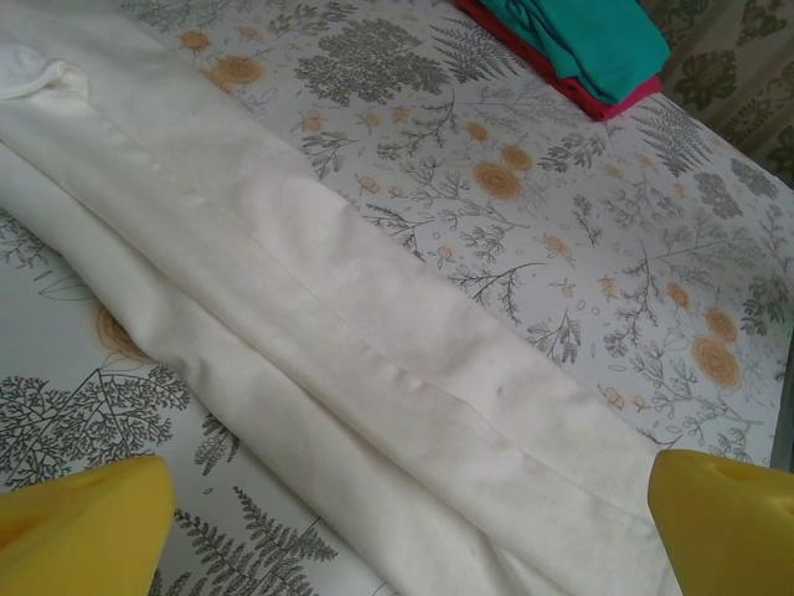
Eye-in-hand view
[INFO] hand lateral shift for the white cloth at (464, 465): right 2.6 centimeters
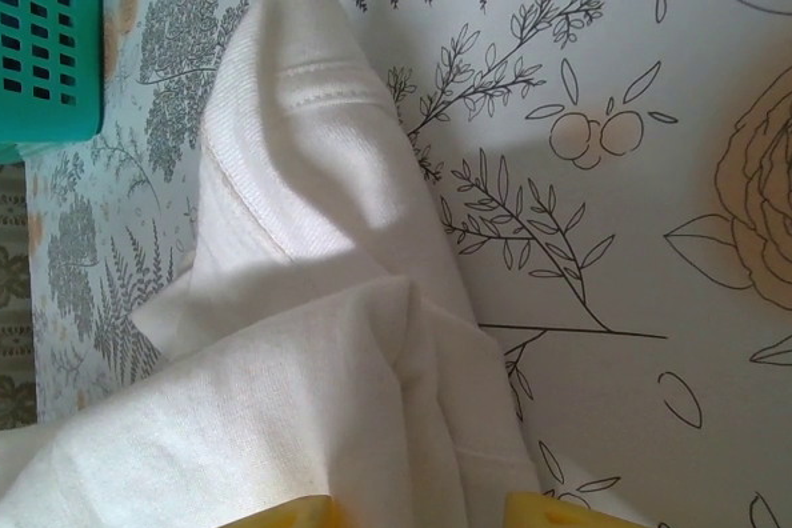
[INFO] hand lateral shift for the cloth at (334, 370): left 1.6 centimeters
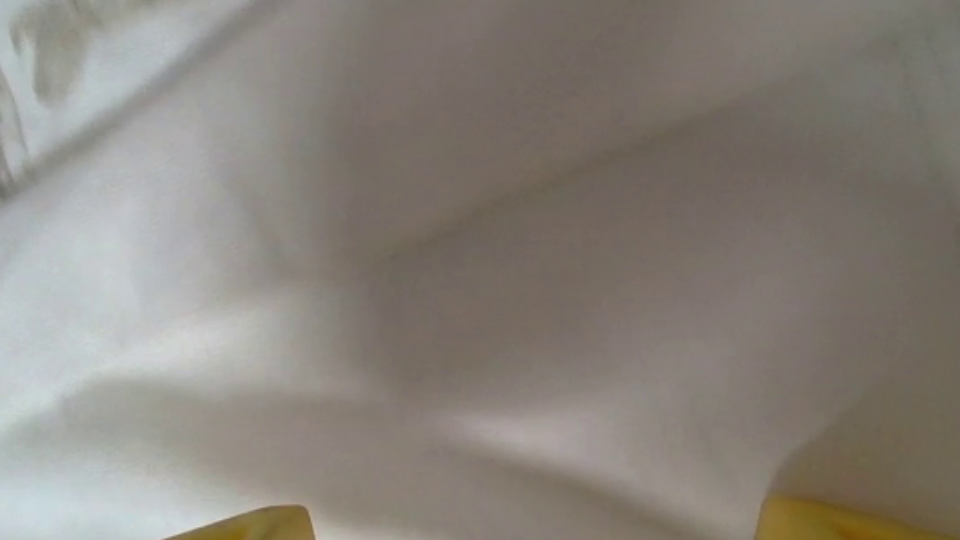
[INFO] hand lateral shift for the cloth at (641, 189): right 1.4 centimeters
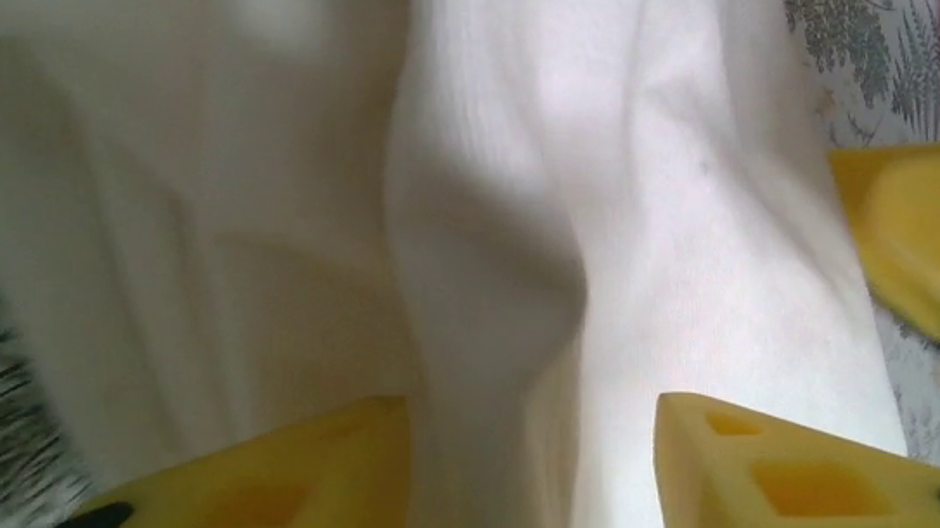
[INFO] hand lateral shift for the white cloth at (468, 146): left 1.0 centimeters
